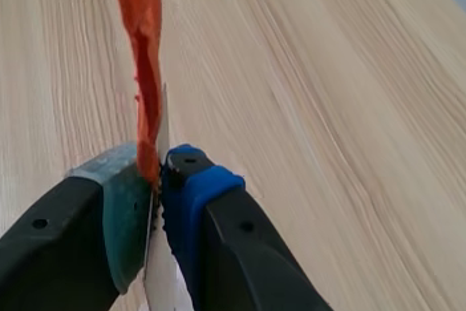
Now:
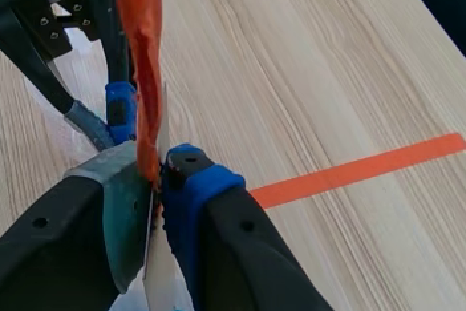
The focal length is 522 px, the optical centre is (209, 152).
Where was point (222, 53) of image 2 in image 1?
[358, 250]
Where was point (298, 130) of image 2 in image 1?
out of view
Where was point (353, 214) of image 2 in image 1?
out of view
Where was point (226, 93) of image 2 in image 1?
[368, 309]
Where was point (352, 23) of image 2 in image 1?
out of view
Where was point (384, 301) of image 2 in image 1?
out of view
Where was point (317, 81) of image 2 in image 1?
out of view
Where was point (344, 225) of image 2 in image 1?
out of view
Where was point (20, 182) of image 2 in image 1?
out of view
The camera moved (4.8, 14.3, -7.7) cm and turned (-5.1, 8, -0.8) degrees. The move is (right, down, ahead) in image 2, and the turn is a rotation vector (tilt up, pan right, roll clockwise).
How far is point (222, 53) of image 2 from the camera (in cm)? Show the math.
In image 1: (358, 250)
Lens distortion: small
Corrected for the turn = (358, 250) rotated by (5.1, -8, 0.8) degrees = (279, 202)
Disparity in y = 202 - 53 = 149 px
Pixels from centre = 202 - 152 = 50 px
Depth = (focal length · move down - pixels from centre · move ahead) / disparity = (522 · 14.3 - 50 · (-7.7)) / 149 = (7464.6 - (-385)) / 149 = 7849.6 / 149 = 52.7 cm
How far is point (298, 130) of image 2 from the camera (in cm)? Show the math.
In image 1: out of view, so can't triangulate
Depth ≈ 48.7 cm
